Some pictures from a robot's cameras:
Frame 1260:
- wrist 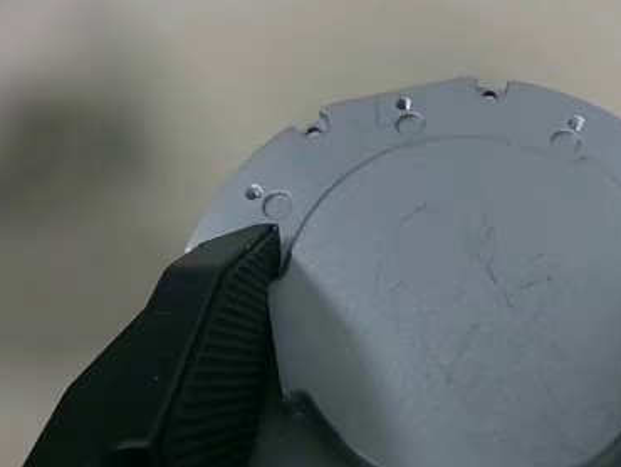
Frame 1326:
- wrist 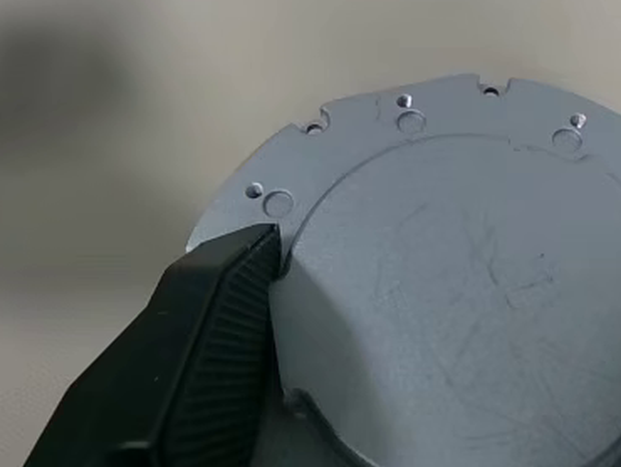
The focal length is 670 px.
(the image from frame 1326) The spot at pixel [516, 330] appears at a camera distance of 8.7 centimeters.
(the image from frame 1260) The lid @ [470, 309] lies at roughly 8.9 centimeters from the camera.
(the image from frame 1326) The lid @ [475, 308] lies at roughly 8.8 centimeters from the camera.
